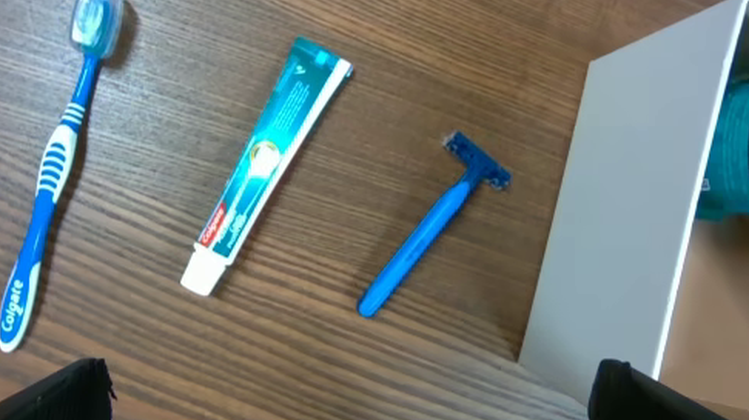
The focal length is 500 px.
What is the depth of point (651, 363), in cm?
19.0
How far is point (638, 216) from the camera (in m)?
0.218
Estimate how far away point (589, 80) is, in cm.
29.2
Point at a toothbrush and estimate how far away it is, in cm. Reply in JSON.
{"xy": [97, 14], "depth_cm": 23.6}
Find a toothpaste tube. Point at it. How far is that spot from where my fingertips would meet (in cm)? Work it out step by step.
Where the fingertips would meet: at (348, 384), depth ≈ 9.5 cm
Toothpaste tube: at (316, 73), depth ≈ 26.3 cm
Ahead = object depth - fingertip depth = 26.3 - 9.5 = 16.8 cm
Right of the fingertips ≈ -1.9 cm
Down from the fingertips ≈ -10.5 cm
Straight-line distance = √(ahead² + right² + down²) = √(16.8² + (-1.9)² + (-10.5)²) = 19.9 cm
